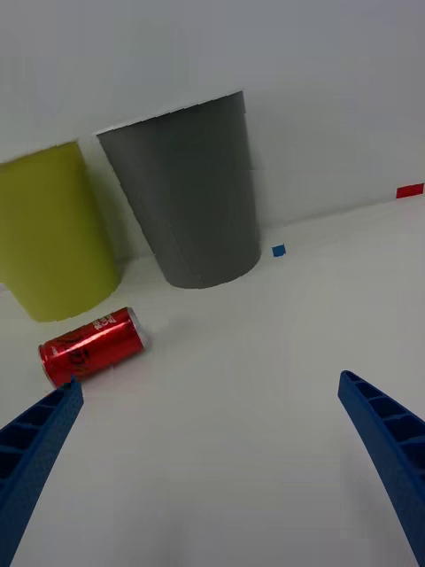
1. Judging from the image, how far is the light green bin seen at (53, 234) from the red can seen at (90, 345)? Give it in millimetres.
187 millimeters
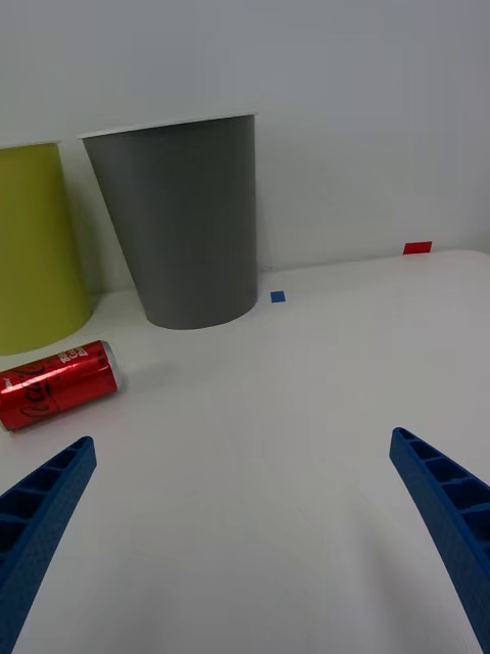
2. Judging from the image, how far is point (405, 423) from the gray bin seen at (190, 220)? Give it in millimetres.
287 millimeters
